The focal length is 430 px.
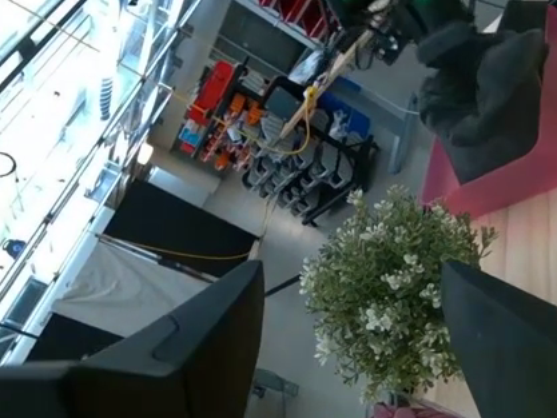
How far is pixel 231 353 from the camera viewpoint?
7.9 cm

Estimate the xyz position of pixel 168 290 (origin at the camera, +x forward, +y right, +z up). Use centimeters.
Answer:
(517.2, -126.6, -95.0)

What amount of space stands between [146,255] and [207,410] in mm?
5500

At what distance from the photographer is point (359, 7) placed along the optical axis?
48.7 centimetres

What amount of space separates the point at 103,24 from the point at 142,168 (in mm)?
1609

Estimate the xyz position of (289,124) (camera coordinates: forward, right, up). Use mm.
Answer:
(2998, 79, 583)

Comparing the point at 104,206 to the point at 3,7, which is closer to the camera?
the point at 3,7

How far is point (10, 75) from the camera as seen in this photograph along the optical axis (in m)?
3.10

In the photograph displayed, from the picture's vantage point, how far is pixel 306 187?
11.826 ft

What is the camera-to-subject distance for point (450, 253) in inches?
12.84

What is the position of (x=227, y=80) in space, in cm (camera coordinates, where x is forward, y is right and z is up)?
(301.5, -34.4, 88.4)

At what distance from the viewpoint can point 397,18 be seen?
49.8 centimetres

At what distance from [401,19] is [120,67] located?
203.44 inches

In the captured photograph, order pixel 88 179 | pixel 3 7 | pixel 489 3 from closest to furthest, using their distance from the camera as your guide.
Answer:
1. pixel 489 3
2. pixel 3 7
3. pixel 88 179

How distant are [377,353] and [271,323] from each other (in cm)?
358.3

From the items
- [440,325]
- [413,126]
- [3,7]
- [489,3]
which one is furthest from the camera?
[3,7]

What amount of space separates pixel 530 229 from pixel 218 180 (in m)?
5.02

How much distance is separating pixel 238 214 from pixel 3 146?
244.1cm

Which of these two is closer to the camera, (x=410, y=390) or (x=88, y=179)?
(x=410, y=390)

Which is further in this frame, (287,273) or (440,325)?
(287,273)

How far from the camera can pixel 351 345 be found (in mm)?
359

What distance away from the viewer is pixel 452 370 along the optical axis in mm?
309

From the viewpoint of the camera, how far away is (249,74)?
3226 mm
